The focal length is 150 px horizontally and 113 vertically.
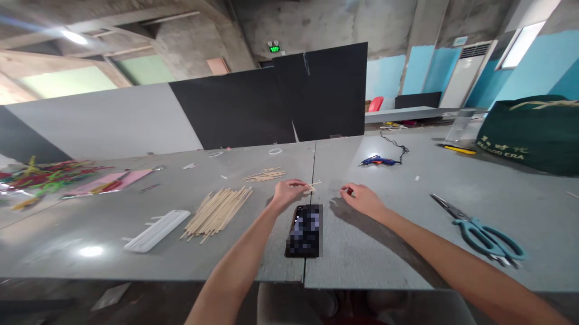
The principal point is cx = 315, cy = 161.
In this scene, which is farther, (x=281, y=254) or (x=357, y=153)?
(x=357, y=153)

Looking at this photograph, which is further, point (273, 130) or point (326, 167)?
point (273, 130)

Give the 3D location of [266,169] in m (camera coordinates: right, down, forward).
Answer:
(-0.247, 0.054, 0.741)

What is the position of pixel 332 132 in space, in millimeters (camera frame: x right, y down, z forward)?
(120, -259, 993)

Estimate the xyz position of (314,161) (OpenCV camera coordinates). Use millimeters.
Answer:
(-1, -5, 754)

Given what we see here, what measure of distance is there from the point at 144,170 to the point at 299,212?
1.140 meters

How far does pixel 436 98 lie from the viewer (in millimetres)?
3806

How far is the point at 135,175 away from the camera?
2.896ft

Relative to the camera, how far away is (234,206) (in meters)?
0.510

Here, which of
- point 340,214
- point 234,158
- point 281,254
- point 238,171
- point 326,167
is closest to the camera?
point 281,254

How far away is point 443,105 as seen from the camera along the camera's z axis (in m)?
3.708

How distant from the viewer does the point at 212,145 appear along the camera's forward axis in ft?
3.720

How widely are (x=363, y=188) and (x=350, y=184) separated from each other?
49 millimetres

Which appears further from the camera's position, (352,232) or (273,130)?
(273,130)

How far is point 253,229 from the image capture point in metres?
0.342

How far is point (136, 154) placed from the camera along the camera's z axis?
4.353 feet

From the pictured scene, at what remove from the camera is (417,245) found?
30.2 cm

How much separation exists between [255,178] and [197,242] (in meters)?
0.336

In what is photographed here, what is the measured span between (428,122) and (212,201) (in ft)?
4.752

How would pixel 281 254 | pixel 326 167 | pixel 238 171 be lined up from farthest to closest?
pixel 238 171
pixel 326 167
pixel 281 254

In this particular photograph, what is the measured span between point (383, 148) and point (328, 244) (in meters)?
0.647

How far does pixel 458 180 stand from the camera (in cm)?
50.7

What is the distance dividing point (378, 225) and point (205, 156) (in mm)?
1163
